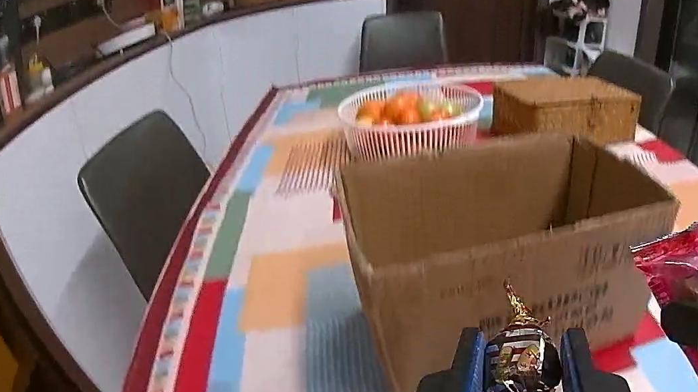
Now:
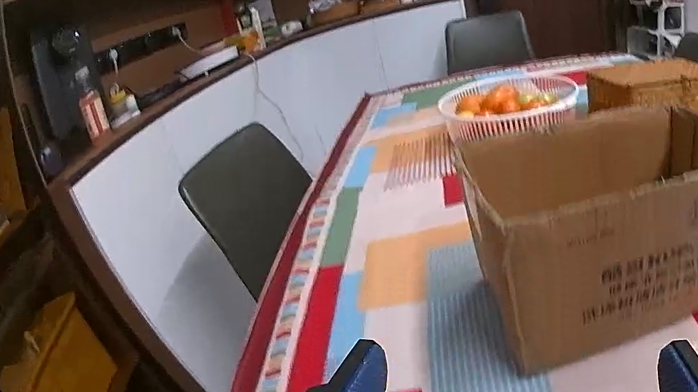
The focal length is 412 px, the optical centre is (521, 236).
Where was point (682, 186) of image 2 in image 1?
[572, 236]
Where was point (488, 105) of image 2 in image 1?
[388, 114]
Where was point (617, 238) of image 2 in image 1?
[496, 288]
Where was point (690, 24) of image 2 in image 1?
[610, 40]
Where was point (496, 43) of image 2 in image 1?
[411, 42]
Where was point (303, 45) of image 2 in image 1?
[221, 28]
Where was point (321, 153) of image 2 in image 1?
[225, 147]
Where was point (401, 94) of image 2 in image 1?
[307, 90]
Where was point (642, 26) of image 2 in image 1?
[562, 37]
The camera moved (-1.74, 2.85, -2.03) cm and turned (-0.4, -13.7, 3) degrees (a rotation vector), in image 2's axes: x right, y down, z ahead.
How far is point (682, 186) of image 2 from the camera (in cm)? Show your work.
Same point in image 1: (572, 236)
Lens distortion: too large to triangulate
Depth by eye ≈ 26.2 cm
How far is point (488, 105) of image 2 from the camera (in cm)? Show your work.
Same point in image 1: (388, 114)
Lens distortion: too large to triangulate
Depth by eye ≈ 73.3 cm
